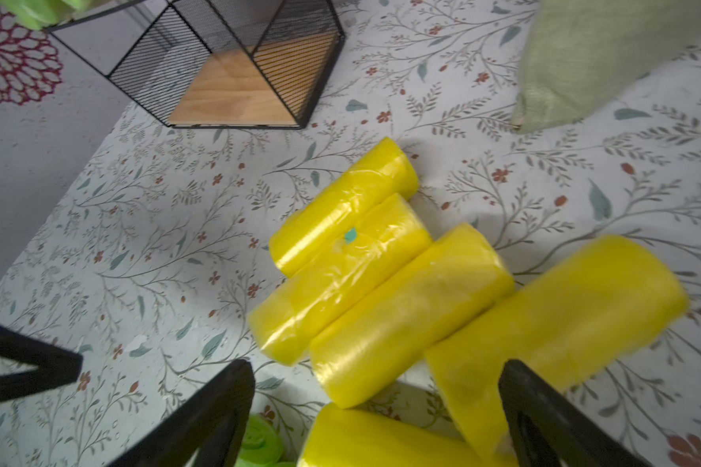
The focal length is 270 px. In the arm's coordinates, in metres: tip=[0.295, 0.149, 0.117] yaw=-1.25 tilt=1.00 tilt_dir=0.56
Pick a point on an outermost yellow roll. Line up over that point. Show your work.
Outermost yellow roll: pixel (383, 175)
Spot straight below the gripper: (430, 378)
Error right in the image ≈ -0.018 m
Error up in the image ≈ 0.135 m
Image right, in the arm's axes = (cos(yaw), sin(yaw)) = (cos(-1.25), sin(-1.25)) = (0.315, -0.949)
Image up, in the arm's axes = (-sin(yaw), cos(yaw)) = (0.949, 0.315)
Move = error right × image right + error up × image up = -0.018 × (0.315, -0.949) + 0.135 × (0.949, 0.315) = (0.122, 0.060) m
New position = tip + move = (0.295, 0.149) + (0.122, 0.060) = (0.417, 0.209) m
Distance to move = √(0.122² + 0.060²) = 0.136 m
Lined up before the move (within 0.02 m)? 0.136 ≥ 0.02, so no
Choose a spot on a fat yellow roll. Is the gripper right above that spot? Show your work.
Fat yellow roll: pixel (354, 438)
Spot straight below the gripper: (430, 378)
Error right in the image ≈ -0.039 m
Error up in the image ≈ -0.028 m
Image right, in the arm's axes = (cos(yaw), sin(yaw)) = (cos(-1.25), sin(-1.25)) = (0.315, -0.949)
Image up, in the arm's axes = (-sin(yaw), cos(yaw)) = (0.949, 0.315)
Move = error right × image right + error up × image up = -0.039 × (0.315, -0.949) + (-0.028) × (0.949, 0.315) = (-0.039, 0.028) m
New position = tip + move = (0.295, 0.149) + (-0.039, 0.028) = (0.256, 0.177) m
Distance to move = √((-0.039)² + 0.028²) = 0.048 m
Lined up (within 0.02 m)? 0.048 ≥ 0.02, so no
